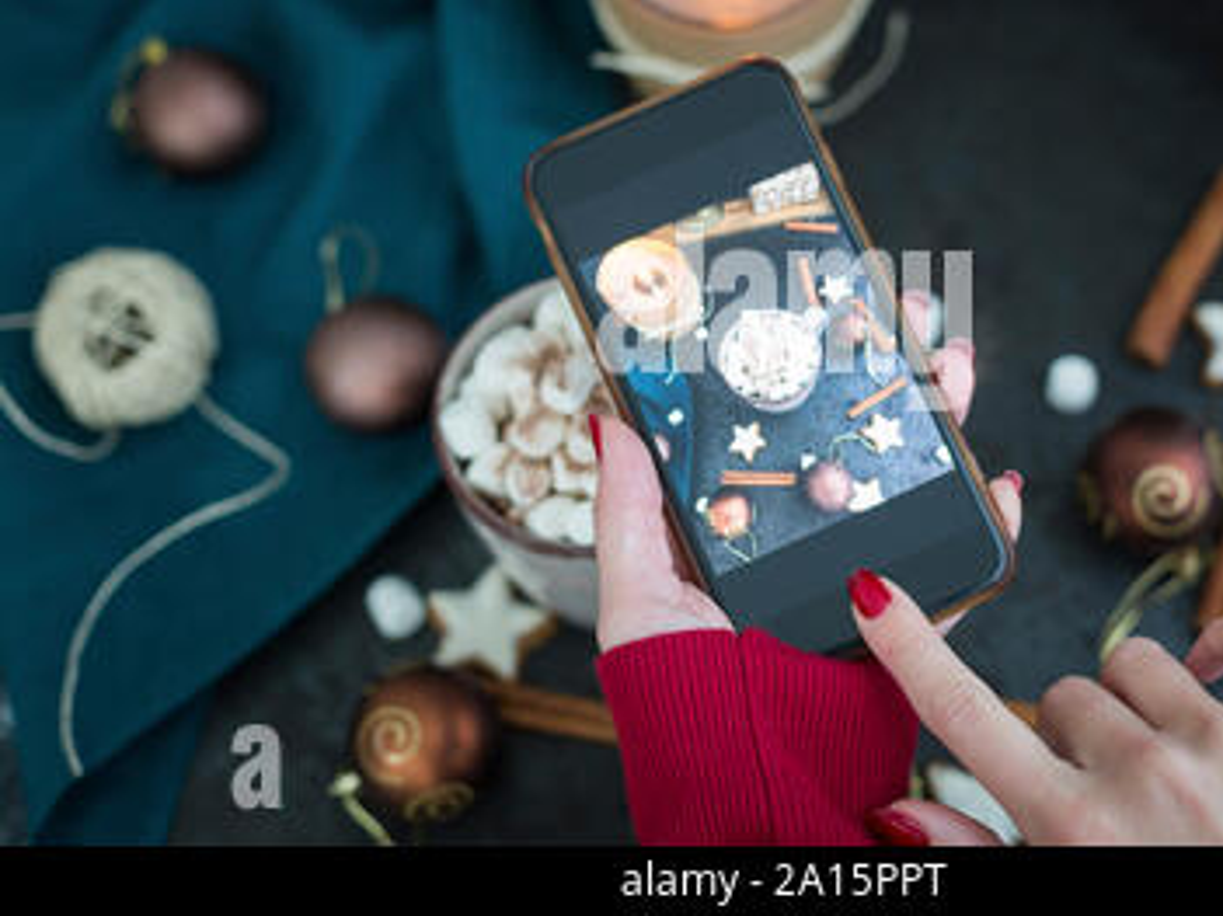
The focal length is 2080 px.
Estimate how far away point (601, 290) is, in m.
0.608
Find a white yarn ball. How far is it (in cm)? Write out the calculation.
Location: (123, 336)
Endpoints: (43, 297), (203, 377)
Size in the image = sqrt((203 - 43)^2 + (377 - 297)^2) = 179 px
Actual size: about 5.8 cm
Depth = focal length * actual size / size in the image = 2080 * 5.8 / 179 = 67.4 cm
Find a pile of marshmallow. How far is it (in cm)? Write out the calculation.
Location: (531, 423)
Endpoints: (534, 534), (541, 301)
Size in the image = sqrt((541 - 534)^2 + (534 - 301)^2) = 233 px
Actual size: about 7.1 cm
Depth = focal length * actual size / size in the image = 2080 * 7.1 / 233 = 63.4 cm
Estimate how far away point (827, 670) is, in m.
0.583
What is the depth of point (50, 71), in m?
0.755
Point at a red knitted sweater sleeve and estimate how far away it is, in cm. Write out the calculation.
Location: (754, 740)
Endpoints: (614, 719), (911, 761)
Size in the image = sqrt((911 - 614)^2 + (761 - 719)^2) = 300 px
Actual size: about 8.2 cm
Depth = focal length * actual size / size in the image = 2080 * 8.2 / 300 = 56.9 cm
